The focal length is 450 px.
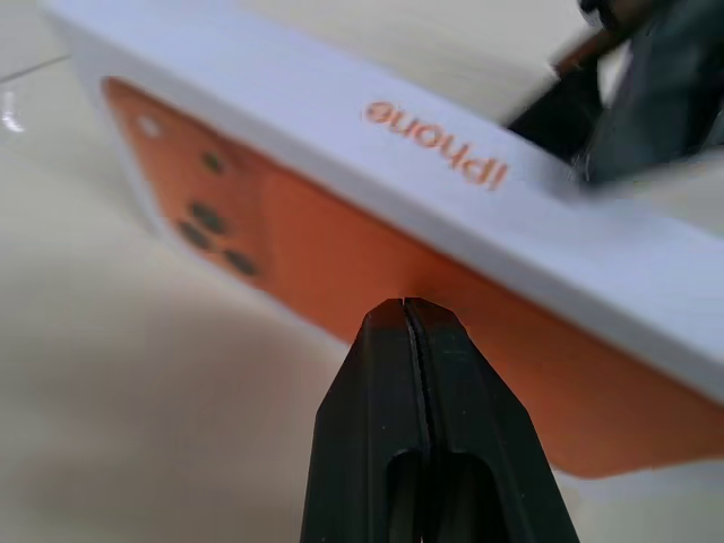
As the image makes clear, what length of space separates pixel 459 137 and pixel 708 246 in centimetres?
5.2

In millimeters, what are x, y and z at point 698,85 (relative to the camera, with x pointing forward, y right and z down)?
(91, 70, -39)

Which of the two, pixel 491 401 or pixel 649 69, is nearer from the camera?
pixel 491 401

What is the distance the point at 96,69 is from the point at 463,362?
0.370 ft

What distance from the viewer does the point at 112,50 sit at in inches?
3.98

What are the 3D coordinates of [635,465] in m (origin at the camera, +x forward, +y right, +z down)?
(0.102, 0.063, 0.045)

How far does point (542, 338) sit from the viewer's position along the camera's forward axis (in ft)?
0.30

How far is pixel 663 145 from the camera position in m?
0.09

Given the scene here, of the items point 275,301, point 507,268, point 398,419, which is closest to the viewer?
point 398,419

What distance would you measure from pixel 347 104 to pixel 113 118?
0.245 ft

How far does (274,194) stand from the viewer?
0.11m

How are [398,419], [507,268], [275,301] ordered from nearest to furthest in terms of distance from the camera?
[398,419] < [507,268] < [275,301]

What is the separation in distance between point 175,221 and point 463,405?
127mm

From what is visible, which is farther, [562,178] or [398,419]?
[562,178]

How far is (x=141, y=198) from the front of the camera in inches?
6.30

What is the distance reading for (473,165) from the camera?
0.09 m

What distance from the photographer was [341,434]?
0.06 metres

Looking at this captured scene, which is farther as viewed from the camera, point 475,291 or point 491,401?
point 475,291

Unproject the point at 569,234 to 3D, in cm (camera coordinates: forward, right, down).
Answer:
(8.3, 3.9, -0.7)

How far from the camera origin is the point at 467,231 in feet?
0.27

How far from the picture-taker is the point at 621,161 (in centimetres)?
8.9

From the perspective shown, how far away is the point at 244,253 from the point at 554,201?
9.5 centimetres
